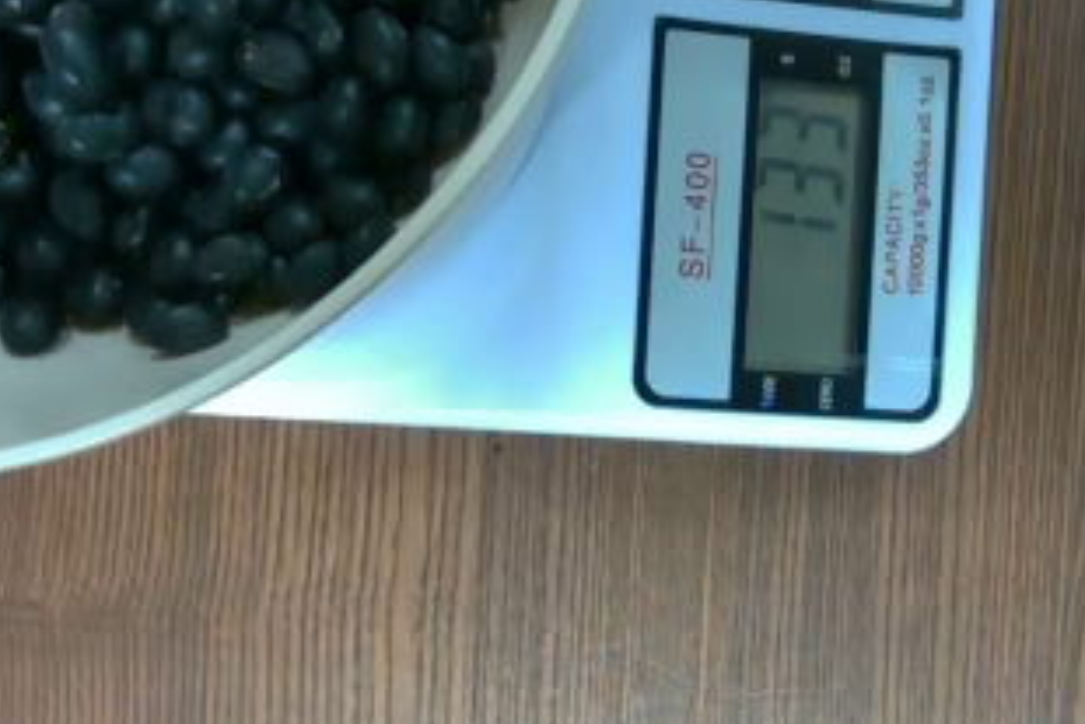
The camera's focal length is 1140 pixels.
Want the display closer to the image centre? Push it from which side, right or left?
right
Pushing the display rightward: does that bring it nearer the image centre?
no
